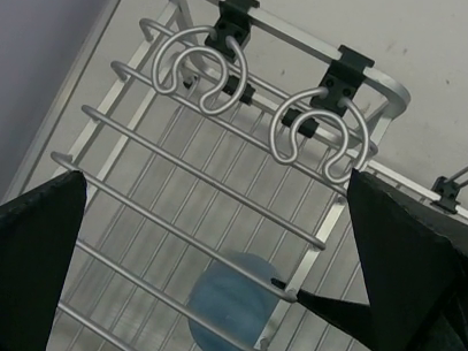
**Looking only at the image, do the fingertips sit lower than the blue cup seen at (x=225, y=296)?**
no

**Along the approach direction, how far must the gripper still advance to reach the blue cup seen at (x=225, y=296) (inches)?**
1.3

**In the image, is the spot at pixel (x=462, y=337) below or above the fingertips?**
below

